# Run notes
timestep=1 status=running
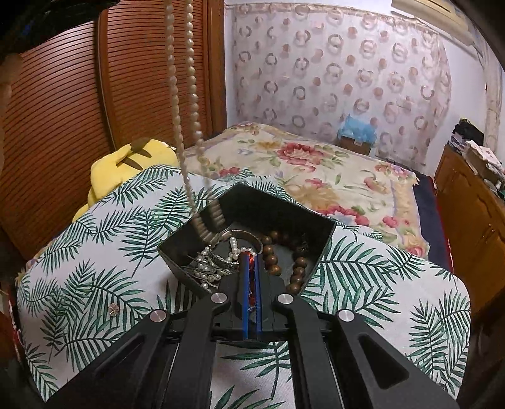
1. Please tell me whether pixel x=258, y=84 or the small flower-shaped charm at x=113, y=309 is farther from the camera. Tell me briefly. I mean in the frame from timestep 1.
Looks like pixel x=258, y=84.
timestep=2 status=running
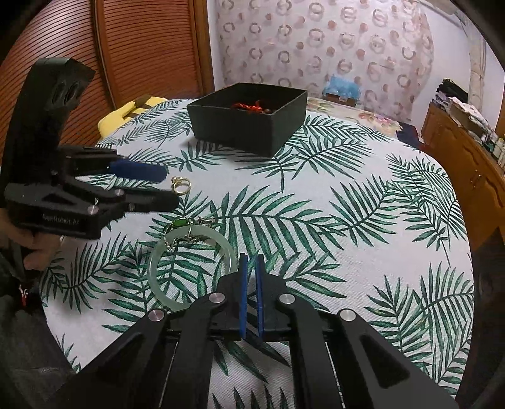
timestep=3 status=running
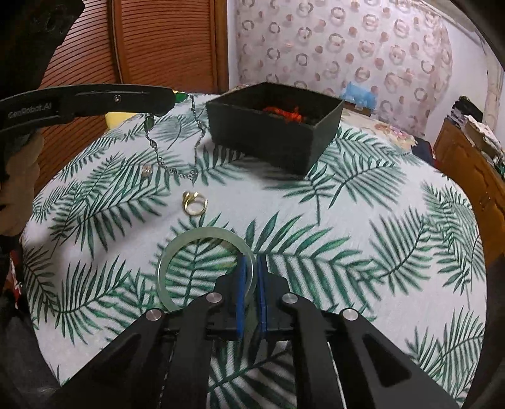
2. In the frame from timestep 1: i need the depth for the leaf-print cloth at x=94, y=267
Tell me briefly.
The depth is 20.2 cm.
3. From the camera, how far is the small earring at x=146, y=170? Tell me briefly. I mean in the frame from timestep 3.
Maybe 20.5 cm.
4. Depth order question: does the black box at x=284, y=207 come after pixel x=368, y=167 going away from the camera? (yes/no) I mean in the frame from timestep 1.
no
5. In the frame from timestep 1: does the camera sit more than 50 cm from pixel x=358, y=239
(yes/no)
no
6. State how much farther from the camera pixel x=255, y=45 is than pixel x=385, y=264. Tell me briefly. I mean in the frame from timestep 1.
Close to 128.1 cm.
